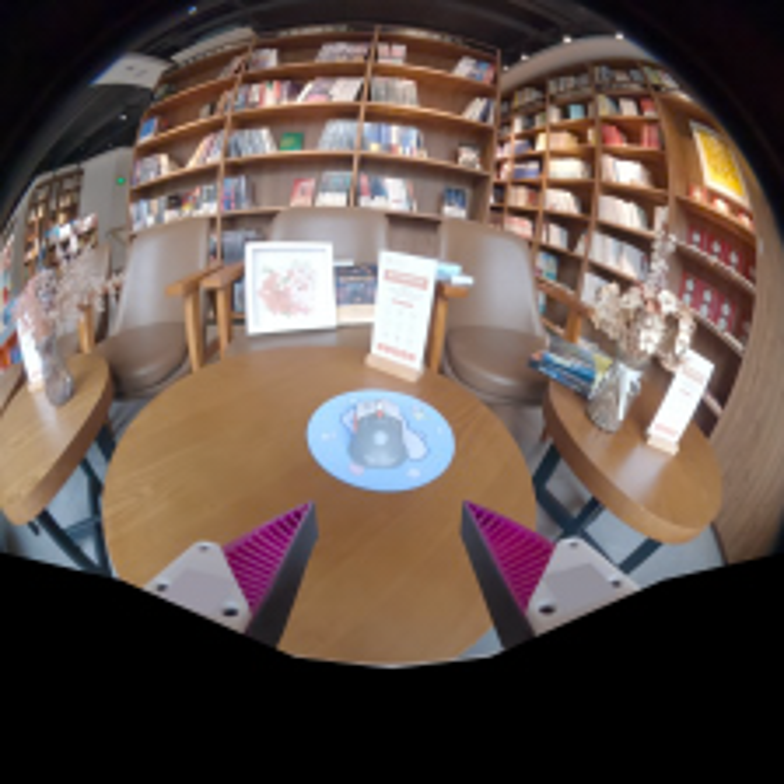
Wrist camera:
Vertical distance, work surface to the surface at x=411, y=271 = 7 in
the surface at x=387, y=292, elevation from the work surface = 6 in
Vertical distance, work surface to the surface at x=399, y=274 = 7 in
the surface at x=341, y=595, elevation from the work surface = 0 in
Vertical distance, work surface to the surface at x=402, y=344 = 2 in
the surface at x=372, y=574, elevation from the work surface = 0 in
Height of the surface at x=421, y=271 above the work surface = 8 in
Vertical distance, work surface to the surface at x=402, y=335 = 3 in
